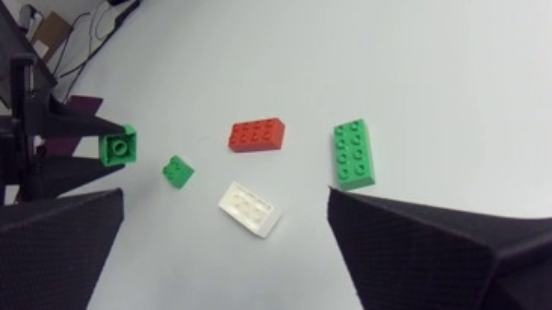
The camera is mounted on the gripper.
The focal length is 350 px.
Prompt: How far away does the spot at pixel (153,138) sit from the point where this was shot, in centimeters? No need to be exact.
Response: 53 cm

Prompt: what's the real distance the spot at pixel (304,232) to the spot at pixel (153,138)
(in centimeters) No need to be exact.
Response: 32 cm

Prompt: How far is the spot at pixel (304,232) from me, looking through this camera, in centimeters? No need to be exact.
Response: 33 cm

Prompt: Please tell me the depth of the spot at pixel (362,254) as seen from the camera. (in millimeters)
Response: 99 mm

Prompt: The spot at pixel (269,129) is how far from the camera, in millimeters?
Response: 383 mm

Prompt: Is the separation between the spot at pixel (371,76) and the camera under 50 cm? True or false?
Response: true

